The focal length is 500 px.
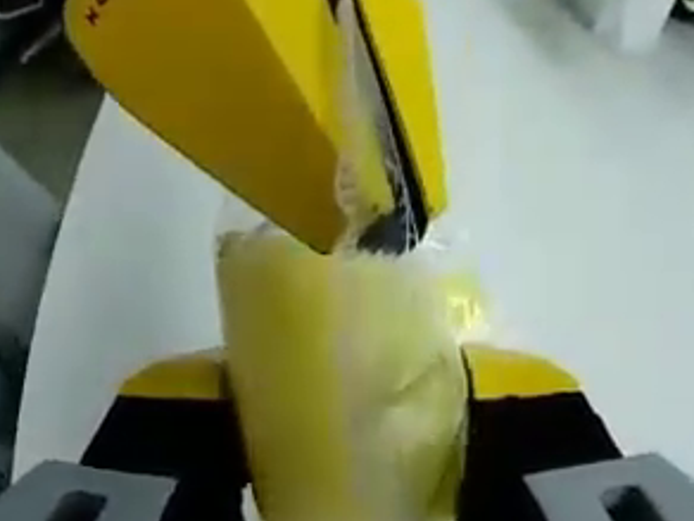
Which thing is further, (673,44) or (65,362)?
(673,44)

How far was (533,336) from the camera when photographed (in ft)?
1.14

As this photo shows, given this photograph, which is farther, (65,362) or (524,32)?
(524,32)

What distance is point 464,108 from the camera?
19.07 inches

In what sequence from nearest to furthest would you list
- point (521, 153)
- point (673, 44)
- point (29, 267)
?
point (29, 267), point (521, 153), point (673, 44)

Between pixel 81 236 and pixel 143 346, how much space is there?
0.12 metres

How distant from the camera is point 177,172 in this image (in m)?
0.44

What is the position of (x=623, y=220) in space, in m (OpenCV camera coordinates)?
(0.247, -0.024, 0.402)

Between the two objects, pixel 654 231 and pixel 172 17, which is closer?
pixel 172 17

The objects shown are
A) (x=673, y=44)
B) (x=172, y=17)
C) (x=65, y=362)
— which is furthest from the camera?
(x=673, y=44)

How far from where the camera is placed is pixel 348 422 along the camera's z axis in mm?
78

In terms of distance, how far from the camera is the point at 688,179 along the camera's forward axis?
424 millimetres

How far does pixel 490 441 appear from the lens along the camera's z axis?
8.0 centimetres

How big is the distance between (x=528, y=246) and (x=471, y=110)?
17.0 cm

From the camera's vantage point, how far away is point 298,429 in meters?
0.08

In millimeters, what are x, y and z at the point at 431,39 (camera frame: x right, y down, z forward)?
(103, -263, 556)

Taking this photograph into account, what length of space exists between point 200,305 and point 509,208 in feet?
0.86

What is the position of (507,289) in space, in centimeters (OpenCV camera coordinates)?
(12.1, 2.5, 37.0)

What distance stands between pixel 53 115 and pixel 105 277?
1.61 meters

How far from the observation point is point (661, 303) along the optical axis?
1.158 feet

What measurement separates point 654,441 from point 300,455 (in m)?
0.32

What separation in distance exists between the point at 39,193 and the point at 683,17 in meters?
0.91

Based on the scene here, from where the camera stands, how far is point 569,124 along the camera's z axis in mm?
471
